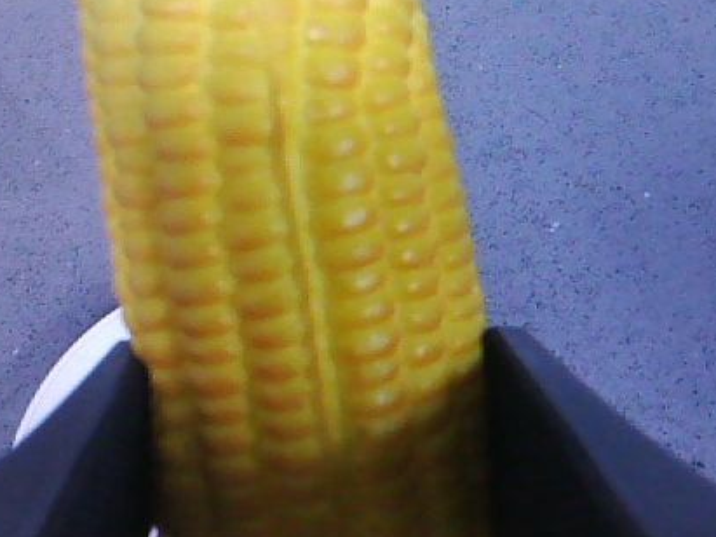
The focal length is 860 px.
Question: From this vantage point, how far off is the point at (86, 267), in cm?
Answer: Roughly 48.8 cm from the viewpoint.

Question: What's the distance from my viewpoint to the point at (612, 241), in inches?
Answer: It's roughly 17.7 in from the lens.

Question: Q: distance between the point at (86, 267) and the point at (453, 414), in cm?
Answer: About 42.5 cm, straight-line.

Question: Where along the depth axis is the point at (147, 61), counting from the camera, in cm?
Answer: About 8.9 cm.

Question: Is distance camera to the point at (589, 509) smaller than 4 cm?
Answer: no

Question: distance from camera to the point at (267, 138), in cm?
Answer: Somewhere near 9.0 cm.

